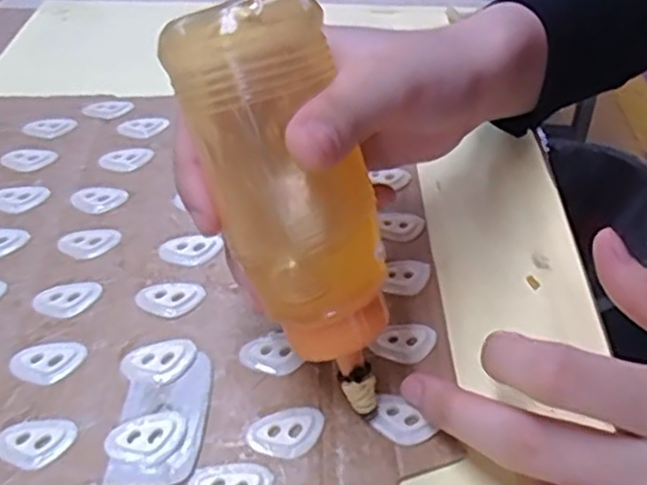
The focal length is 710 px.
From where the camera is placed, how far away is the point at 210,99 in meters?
0.20

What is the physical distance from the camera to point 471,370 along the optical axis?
0.27 m

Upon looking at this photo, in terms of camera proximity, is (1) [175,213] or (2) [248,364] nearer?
(2) [248,364]

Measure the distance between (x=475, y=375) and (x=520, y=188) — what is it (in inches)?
4.47

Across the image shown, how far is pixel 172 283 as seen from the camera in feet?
0.96

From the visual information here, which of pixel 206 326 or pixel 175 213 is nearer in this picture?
pixel 206 326

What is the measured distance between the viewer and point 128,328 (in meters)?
0.28

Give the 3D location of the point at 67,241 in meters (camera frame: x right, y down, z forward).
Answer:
(-0.109, -0.001, 0.310)

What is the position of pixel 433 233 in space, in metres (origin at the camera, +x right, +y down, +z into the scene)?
(0.050, -0.004, 0.321)

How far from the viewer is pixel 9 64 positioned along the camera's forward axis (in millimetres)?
416

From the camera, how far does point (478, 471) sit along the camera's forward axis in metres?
0.24

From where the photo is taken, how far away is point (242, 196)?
208mm

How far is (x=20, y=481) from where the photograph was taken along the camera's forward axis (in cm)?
24.1

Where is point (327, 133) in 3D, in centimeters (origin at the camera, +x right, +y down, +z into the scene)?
(0.1, -3.1, 19.6)

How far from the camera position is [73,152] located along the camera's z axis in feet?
1.17

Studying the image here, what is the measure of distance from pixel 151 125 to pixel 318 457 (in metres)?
0.20

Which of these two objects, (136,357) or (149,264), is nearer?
(136,357)

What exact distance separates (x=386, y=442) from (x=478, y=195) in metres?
0.14

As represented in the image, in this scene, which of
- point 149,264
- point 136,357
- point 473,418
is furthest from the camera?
point 149,264

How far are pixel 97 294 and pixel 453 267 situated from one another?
148 millimetres

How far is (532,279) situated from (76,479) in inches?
7.32

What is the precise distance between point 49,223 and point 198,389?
0.376ft

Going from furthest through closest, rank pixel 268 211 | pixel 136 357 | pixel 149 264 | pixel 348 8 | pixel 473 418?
pixel 348 8 → pixel 149 264 → pixel 136 357 → pixel 473 418 → pixel 268 211
